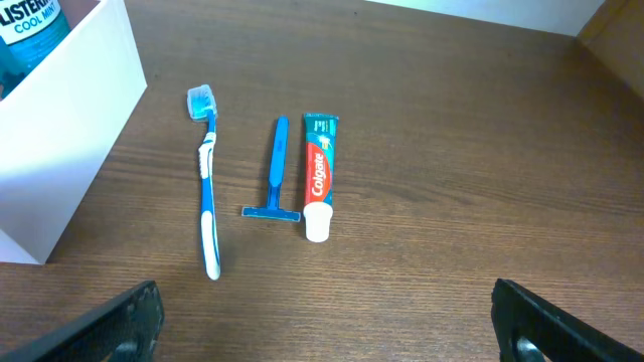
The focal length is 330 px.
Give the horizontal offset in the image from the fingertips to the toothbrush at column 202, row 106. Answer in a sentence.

To be in line with the toothbrush at column 202, row 106, the fingertips should slide 11.0 centimetres left.

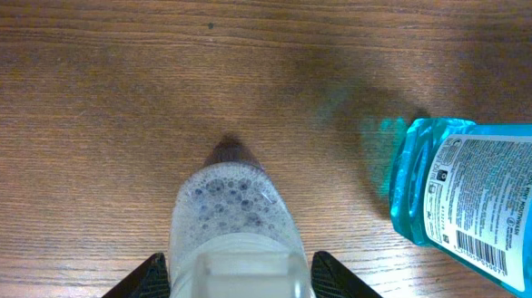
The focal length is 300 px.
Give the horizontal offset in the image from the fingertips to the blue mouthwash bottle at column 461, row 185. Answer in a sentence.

To be in line with the blue mouthwash bottle at column 461, row 185, the fingertips should slide 10.2 centimetres right.

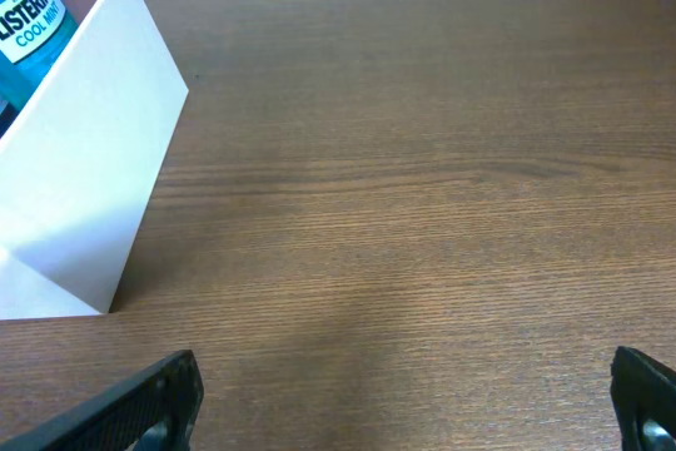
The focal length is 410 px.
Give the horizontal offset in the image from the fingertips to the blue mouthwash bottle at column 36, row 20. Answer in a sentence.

To be in line with the blue mouthwash bottle at column 36, row 20, the fingertips should slide 20.4 centimetres left.

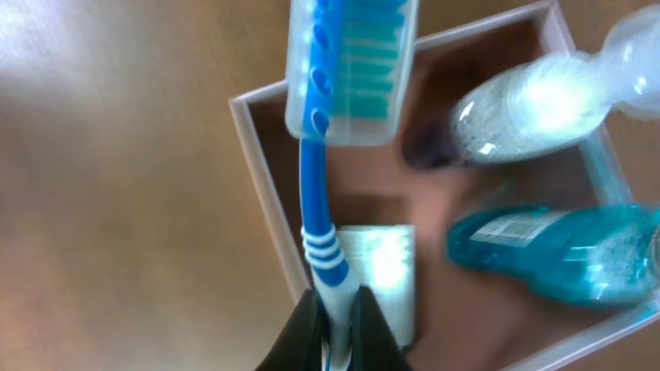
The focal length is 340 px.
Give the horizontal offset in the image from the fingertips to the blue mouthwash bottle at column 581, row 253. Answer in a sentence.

To be in line with the blue mouthwash bottle at column 581, row 253, the fingertips should slide 11.4 centimetres right.

